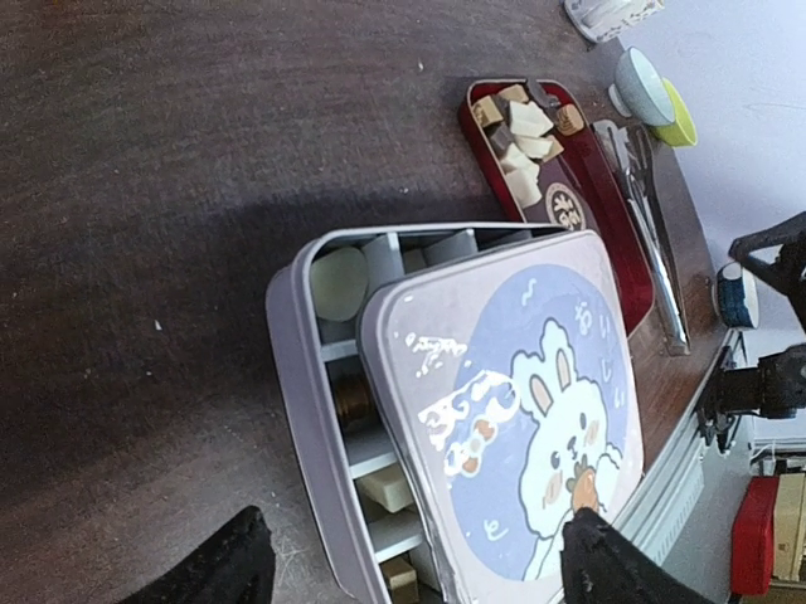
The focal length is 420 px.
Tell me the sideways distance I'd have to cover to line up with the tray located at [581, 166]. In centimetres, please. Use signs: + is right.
+15.7
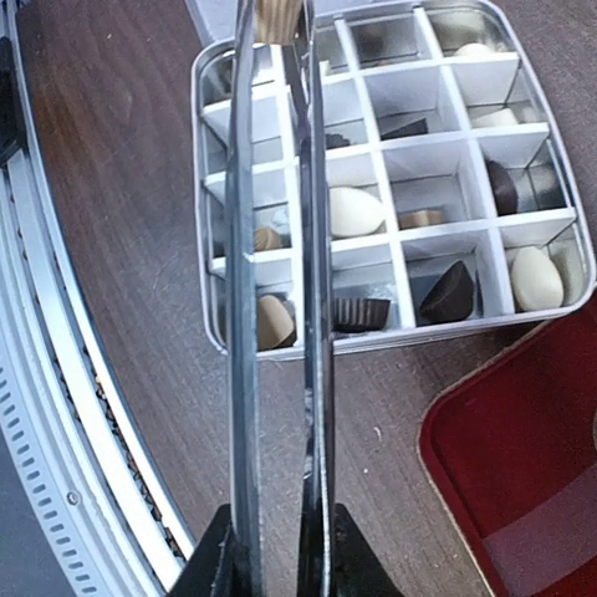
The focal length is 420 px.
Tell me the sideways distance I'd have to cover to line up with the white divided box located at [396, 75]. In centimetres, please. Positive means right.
+6.0
